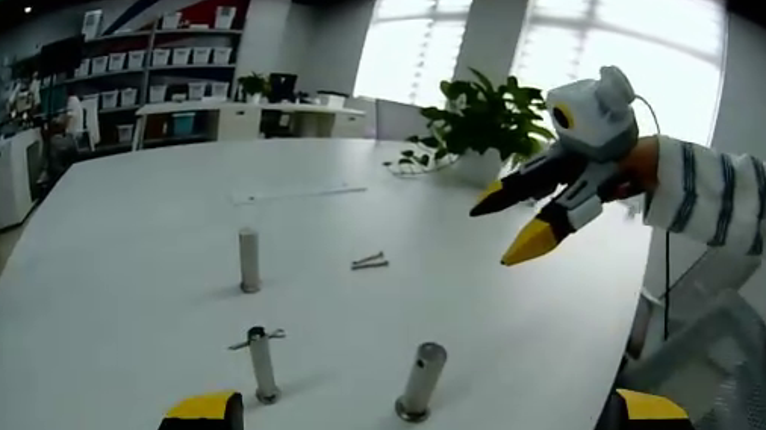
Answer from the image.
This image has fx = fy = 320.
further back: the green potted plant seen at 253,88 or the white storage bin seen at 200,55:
the white storage bin
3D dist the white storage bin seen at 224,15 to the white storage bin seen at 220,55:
24.3 inches
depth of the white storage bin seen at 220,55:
127.3 inches
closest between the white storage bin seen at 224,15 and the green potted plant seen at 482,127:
the green potted plant
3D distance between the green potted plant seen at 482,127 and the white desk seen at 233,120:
93.6 inches
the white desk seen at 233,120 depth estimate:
88.1 inches
